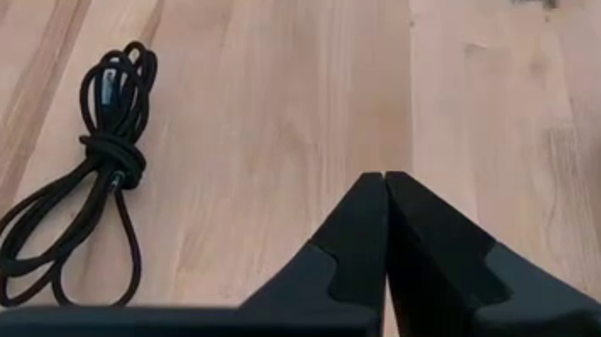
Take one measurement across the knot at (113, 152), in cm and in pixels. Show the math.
Real size ≈ 3.4 cm
Opposite edges: (92, 134), (141, 176)
Size in pixels = √((141 - 92)² + (176 - 134)²) = 65 px
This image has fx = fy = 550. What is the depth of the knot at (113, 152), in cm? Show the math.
Distance from the camera = focal length × real size / size in pixels = 550 × 3.4 / 65 = 28.8 cm
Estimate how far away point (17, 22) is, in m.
0.35
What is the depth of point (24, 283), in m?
0.28
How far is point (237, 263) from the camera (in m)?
0.31
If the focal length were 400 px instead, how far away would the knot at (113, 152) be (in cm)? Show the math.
Distance from the camera = focal length × real size / size in pixels = 400 × 3.4 / 65 = 20.9 cm
